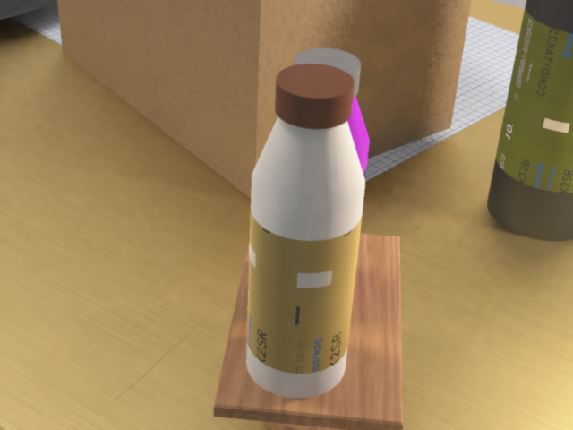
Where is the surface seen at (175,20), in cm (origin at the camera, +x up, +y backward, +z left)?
(14.1, -68.1, 8.0)

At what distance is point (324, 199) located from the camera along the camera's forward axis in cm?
36.6

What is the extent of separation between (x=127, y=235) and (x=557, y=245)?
0.959 ft

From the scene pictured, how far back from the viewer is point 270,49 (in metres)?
0.614

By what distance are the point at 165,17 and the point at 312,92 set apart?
369 millimetres

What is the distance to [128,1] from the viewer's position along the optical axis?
73.1 centimetres

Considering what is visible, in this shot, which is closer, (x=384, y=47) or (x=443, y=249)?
(x=443, y=249)

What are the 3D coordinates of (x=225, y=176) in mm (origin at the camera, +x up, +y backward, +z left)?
(28, -696, 45)

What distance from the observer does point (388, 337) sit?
459 millimetres

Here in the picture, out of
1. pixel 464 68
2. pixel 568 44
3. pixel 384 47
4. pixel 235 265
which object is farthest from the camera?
pixel 464 68

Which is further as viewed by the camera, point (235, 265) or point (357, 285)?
point (235, 265)

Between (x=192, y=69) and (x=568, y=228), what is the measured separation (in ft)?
0.944

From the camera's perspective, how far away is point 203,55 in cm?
66.5

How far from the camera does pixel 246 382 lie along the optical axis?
429mm

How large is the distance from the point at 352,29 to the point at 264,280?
0.306m

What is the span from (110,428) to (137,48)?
0.352 m

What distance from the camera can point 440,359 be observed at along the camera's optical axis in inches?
21.45

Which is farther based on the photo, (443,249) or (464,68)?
(464,68)

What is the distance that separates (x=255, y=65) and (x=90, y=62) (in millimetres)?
257

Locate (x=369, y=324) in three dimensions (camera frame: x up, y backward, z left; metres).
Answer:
(-0.054, -0.467, -0.041)

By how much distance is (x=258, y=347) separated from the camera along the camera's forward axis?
416mm

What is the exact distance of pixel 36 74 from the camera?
2.708ft

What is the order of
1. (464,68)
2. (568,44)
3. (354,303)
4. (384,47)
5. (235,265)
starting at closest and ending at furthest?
(354,303) → (568,44) → (235,265) → (384,47) → (464,68)
